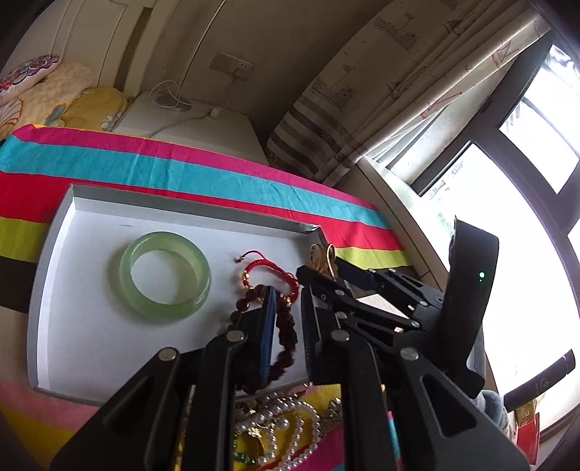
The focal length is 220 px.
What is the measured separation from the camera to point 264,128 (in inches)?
39.66

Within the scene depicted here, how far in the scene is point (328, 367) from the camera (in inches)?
2.86

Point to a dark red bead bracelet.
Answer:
(286, 337)

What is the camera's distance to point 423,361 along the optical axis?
0.06 metres

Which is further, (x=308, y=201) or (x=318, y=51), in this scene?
(x=318, y=51)

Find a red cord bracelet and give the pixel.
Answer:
[270, 272]

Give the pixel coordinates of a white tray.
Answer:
(91,254)

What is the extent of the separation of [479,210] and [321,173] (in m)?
0.68

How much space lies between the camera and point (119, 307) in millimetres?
127

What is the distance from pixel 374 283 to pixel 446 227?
2.756 feet

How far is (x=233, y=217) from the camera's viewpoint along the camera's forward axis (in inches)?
9.13

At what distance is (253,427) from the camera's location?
114mm

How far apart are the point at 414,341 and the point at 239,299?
136mm

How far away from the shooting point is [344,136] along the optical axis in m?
0.70

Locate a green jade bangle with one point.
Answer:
[165, 276]

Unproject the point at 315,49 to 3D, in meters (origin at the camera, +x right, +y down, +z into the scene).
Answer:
(0.115, -0.840, 0.720)

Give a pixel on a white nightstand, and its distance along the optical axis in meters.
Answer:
(203, 127), 0.654 meters

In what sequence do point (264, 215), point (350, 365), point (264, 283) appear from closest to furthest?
1. point (350, 365)
2. point (264, 283)
3. point (264, 215)

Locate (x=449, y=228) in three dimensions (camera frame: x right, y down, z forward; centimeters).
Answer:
(67.8, -4.3, 76.8)

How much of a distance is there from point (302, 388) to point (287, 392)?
1.9cm

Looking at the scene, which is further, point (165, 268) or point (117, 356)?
point (165, 268)

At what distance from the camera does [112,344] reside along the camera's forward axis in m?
0.11
